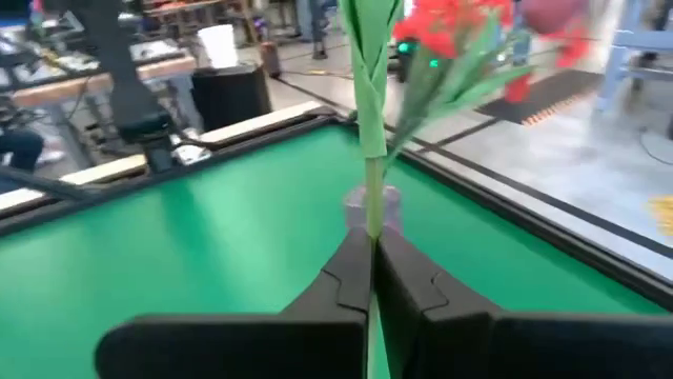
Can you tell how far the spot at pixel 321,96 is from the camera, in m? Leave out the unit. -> 3.600
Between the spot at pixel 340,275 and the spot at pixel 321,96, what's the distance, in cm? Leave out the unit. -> 366.3
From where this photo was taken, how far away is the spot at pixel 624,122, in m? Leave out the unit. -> 2.404
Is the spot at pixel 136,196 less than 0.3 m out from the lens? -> Nope
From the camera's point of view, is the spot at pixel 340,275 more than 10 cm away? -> Nope
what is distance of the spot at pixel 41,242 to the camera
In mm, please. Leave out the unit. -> 533
